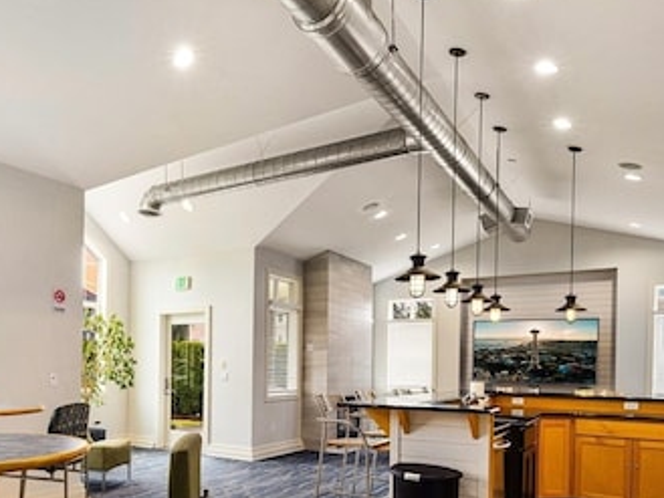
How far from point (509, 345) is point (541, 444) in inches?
206

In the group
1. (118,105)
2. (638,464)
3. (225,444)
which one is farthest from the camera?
(225,444)

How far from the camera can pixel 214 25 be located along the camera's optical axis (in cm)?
413

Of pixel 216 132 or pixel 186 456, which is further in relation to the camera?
pixel 216 132

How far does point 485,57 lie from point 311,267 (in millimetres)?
5874

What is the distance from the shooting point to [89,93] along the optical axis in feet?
14.9

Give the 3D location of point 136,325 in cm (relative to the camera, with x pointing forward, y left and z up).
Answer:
(995, 297, -116)

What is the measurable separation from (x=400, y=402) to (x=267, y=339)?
14.9 feet

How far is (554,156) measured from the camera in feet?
23.6

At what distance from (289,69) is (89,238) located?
564cm

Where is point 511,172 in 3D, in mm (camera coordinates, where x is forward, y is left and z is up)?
(8456, -2053, 881)

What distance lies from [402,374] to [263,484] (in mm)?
5647

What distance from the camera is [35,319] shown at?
5.42 m

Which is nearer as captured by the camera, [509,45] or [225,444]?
[509,45]

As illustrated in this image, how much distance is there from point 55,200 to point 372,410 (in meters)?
3.25

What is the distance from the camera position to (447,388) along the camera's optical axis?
11925 millimetres

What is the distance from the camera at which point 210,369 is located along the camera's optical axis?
30.5 ft

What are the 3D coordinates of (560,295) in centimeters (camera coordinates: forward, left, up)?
(1149, -356, -77)

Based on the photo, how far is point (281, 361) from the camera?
386 inches

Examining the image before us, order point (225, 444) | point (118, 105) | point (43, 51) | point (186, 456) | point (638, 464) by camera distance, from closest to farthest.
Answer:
1. point (186, 456)
2. point (43, 51)
3. point (118, 105)
4. point (638, 464)
5. point (225, 444)

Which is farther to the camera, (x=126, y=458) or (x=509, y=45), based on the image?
(x=126, y=458)

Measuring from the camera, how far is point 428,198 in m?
9.53

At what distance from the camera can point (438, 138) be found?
5.47 m
